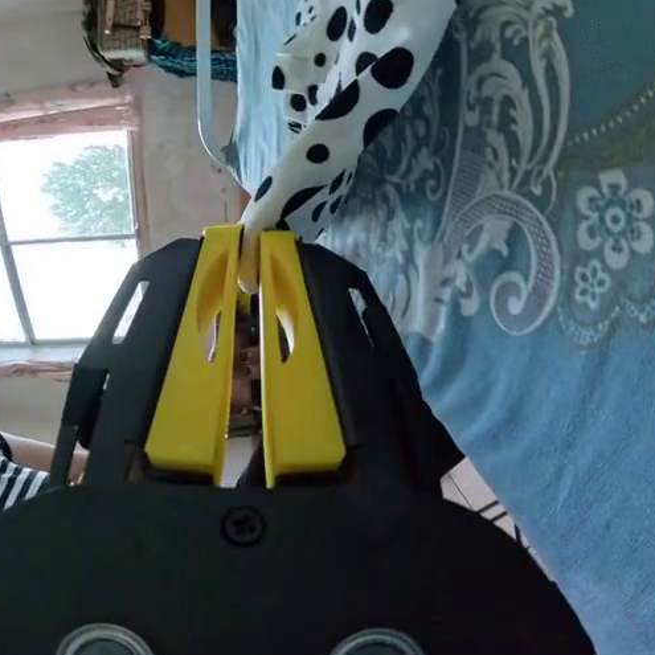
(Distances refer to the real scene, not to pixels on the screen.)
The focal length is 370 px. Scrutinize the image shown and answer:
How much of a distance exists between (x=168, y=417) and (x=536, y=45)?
232mm

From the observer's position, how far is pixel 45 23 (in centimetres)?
175.9

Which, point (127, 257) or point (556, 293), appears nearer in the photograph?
point (556, 293)

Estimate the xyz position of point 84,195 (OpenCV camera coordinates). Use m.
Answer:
(-2.478, -1.278, 3.043)

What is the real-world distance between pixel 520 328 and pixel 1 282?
16.624 ft

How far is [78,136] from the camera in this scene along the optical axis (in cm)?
264.8

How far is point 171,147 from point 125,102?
618 millimetres

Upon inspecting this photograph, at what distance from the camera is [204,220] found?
3.346 m

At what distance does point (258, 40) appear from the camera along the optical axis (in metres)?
0.589

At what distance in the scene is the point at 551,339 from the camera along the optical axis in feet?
0.624

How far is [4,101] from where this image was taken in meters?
2.000

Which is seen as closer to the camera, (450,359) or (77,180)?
(450,359)

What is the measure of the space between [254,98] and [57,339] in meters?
4.728

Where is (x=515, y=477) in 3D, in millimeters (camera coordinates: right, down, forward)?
(120, 97, 218)

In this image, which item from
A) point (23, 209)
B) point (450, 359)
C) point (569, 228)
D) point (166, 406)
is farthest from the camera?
point (23, 209)

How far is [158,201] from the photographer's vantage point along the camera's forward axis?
125.98 inches

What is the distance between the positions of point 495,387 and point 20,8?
3711 millimetres

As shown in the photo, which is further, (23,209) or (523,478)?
(23,209)

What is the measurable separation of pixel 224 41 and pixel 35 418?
5.093m

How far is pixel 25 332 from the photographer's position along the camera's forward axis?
3.744 metres

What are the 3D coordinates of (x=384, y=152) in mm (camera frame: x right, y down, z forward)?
(54, -148, 298)

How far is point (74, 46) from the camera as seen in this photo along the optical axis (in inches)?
78.68

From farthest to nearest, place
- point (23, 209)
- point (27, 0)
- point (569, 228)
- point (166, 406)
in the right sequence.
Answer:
point (23, 209)
point (27, 0)
point (569, 228)
point (166, 406)
